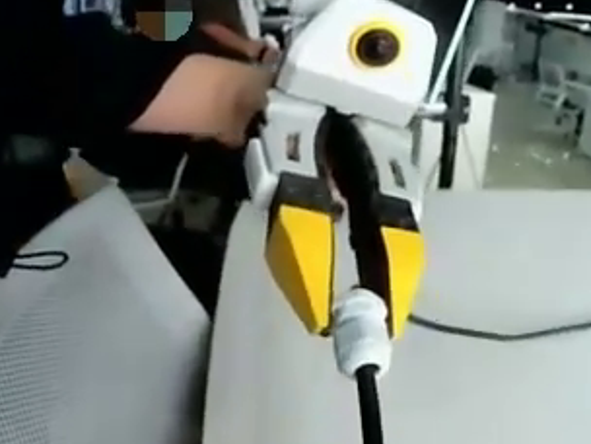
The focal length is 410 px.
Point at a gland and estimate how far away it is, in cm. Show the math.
Location: (362, 332)
Endpoints: (331, 336), (385, 328)
Size in the image = √((385 − 331)² + (336 − 328)²) = 55 px
True size ≈ 1.9 cm
Distance = focal length × true size / size in the image = 410 × 1.9 / 55 = 14.2 cm
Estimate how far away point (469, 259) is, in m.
0.51
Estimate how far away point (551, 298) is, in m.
0.45
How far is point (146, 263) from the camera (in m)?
0.35
